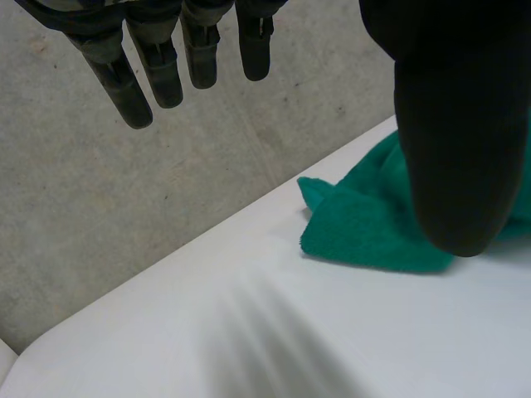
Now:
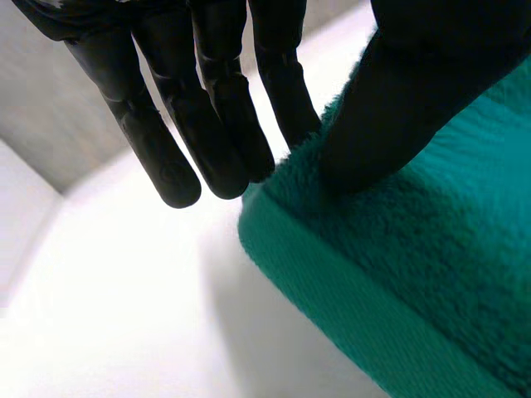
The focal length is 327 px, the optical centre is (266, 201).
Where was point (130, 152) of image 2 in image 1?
[101, 302]
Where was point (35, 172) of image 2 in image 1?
out of view
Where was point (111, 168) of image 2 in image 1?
[78, 323]
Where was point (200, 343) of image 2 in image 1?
out of view
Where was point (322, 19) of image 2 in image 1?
[289, 171]
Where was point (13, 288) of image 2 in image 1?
out of view
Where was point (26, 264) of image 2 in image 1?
out of view
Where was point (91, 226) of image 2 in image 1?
out of view
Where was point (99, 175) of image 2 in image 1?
[64, 331]
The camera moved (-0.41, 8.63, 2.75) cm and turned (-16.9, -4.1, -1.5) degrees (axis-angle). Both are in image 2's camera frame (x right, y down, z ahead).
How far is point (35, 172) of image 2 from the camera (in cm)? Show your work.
Same point in image 1: out of view, so can't triangulate
Estimated depth ≈ 57.7 cm
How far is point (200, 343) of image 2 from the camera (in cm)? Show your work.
Same point in image 1: out of view, so can't triangulate
Estimated depth ≈ 17.8 cm
